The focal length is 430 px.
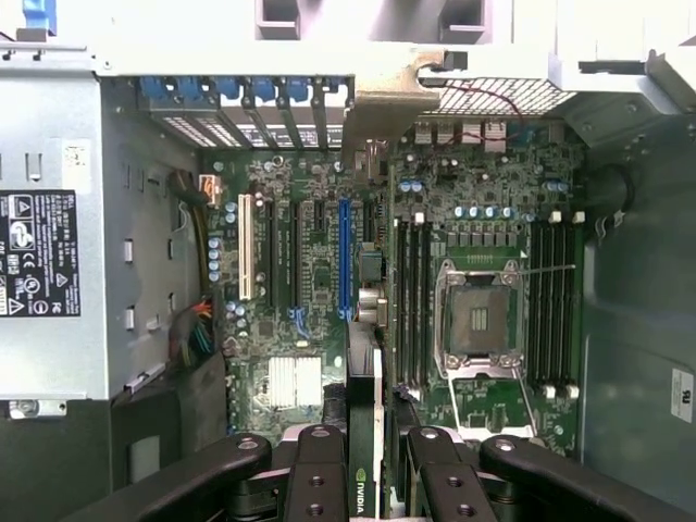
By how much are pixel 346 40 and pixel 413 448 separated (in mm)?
360

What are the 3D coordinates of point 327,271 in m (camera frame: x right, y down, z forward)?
(-0.016, 0.005, 0.363)

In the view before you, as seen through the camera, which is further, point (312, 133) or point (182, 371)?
point (312, 133)

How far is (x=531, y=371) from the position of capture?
36.8 cm

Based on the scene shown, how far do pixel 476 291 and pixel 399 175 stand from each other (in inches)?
4.68

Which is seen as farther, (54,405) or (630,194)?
(630,194)

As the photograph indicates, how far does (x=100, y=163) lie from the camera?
213 mm

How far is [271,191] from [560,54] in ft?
0.93

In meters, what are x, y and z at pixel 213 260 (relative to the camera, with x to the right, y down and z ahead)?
(-0.111, -0.005, 0.357)

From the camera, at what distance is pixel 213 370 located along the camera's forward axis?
1.031ft

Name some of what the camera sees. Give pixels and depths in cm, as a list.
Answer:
- motherboard [295,314]: 36.1 cm

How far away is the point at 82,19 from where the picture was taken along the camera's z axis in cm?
23.1

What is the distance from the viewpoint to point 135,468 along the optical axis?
9.23 inches

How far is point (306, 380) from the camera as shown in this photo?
364 mm

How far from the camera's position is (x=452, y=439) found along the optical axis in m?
0.11

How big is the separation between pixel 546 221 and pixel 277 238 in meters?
0.23

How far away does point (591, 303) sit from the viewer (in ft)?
1.18

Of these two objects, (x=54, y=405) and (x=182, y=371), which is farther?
(x=182, y=371)
